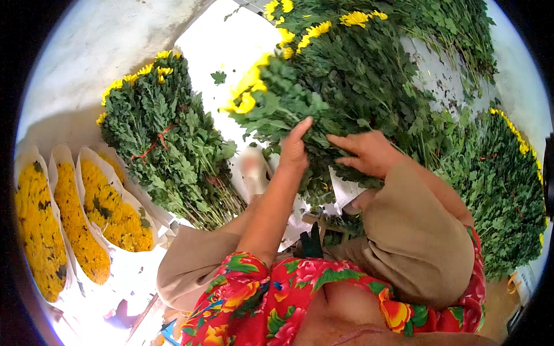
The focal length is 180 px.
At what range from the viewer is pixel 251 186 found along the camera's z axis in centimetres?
58.9

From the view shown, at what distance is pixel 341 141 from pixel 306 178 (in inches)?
10.54

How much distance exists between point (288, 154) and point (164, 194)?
55.0 cm

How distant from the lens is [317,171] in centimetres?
59.3

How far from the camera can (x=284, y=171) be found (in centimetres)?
37.2

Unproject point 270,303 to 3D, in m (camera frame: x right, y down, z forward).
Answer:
(-0.022, 0.170, 0.196)

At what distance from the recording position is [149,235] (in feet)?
1.92

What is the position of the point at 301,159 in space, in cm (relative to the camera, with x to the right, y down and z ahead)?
(3.1, -3.9, 37.3)

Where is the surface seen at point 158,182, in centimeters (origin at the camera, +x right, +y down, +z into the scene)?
(-47.4, 1.9, 53.3)

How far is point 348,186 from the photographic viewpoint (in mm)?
497

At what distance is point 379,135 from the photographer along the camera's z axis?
1.066 feet

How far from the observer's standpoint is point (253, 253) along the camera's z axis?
35.3 centimetres

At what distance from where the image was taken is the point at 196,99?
567mm

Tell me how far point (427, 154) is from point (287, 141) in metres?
0.50

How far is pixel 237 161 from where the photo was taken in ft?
2.04

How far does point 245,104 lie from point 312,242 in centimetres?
55.8
